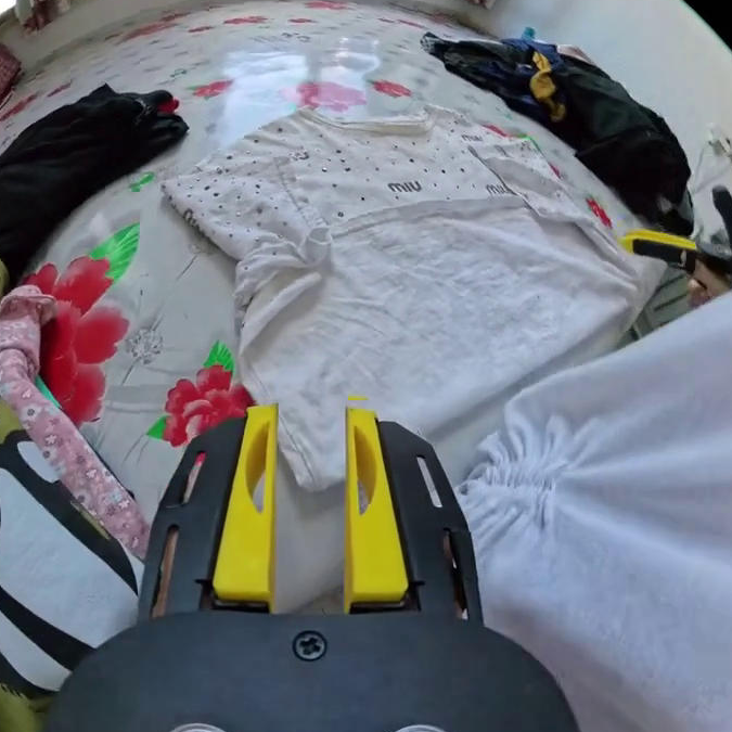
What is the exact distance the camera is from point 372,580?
59 mm

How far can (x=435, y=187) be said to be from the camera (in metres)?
0.433

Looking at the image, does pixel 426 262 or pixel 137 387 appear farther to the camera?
pixel 426 262

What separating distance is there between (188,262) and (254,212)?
100 millimetres

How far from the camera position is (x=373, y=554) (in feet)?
0.215

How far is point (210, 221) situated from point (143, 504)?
0.312 meters

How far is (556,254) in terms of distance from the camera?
44.5 cm

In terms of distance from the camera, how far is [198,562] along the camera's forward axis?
54mm

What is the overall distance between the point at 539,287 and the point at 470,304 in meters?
0.144

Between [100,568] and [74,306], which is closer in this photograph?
[100,568]

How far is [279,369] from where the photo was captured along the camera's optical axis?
28.4cm

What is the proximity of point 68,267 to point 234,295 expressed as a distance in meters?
0.249

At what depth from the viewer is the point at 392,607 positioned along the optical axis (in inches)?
2.24

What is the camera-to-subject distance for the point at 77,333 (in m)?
0.241

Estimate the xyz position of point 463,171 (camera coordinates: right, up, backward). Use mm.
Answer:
(178, 339, -471)

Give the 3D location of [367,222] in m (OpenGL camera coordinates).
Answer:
(0.005, 0.181, -0.369)

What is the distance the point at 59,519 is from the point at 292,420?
0.204 m

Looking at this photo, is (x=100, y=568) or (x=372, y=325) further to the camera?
(x=372, y=325)

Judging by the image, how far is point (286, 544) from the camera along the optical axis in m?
0.230

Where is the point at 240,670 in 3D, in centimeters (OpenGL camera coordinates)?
(-2.0, -5.2, -3.2)

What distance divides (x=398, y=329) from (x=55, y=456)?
0.348 meters
